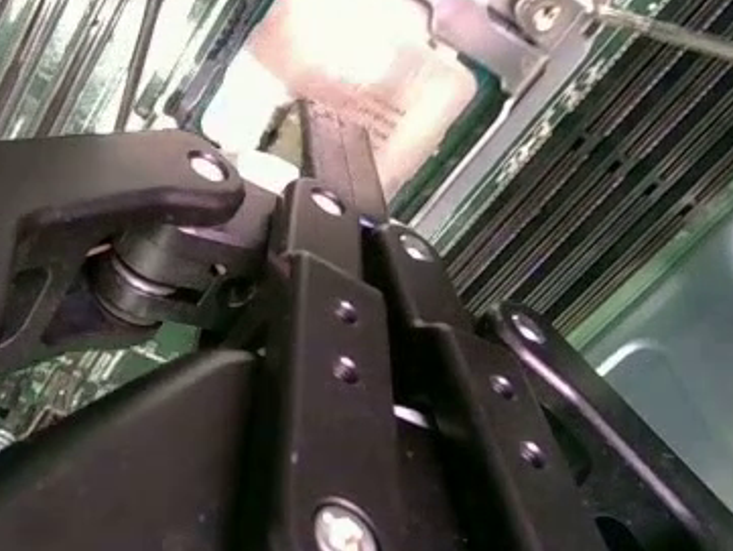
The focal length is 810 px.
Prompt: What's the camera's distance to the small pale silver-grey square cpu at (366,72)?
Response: 15.2 cm

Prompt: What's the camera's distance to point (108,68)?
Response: 15.2 cm

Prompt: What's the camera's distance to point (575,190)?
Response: 17.8 cm

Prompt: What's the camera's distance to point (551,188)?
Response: 17.8 cm

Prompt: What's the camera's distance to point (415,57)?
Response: 15.2 cm

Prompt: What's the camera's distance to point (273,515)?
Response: 6.6 cm

